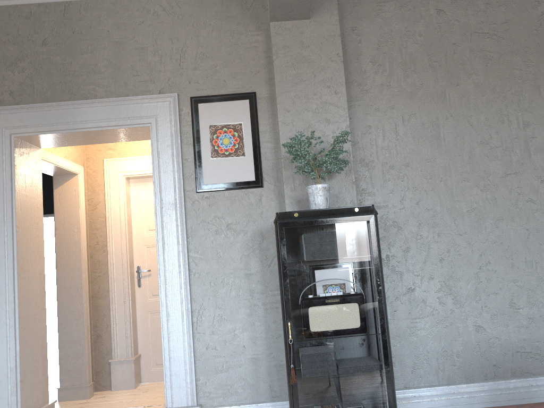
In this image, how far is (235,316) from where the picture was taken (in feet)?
10.3

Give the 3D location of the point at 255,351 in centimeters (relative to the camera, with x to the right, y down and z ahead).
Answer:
(-24, 98, 311)

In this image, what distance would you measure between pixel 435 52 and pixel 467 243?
1.36m

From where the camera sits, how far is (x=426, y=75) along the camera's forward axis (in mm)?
3330

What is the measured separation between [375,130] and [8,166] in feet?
8.27

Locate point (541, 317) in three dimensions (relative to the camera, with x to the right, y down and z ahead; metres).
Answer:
(1.68, 0.76, 3.17)

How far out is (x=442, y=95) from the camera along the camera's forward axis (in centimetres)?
332

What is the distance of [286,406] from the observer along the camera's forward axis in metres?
3.04

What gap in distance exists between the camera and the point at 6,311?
3088 mm

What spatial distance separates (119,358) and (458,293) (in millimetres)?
3475

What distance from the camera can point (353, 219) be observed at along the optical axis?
2592 millimetres

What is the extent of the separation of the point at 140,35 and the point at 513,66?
2.65 metres

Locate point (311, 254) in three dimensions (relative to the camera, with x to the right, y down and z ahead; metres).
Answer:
(0.10, 0.27, 2.57)

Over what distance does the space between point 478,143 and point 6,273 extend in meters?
3.32

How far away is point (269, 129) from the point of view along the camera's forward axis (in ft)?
10.7

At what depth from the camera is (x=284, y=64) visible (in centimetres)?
311

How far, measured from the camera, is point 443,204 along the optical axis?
3236mm

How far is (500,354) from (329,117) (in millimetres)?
1943
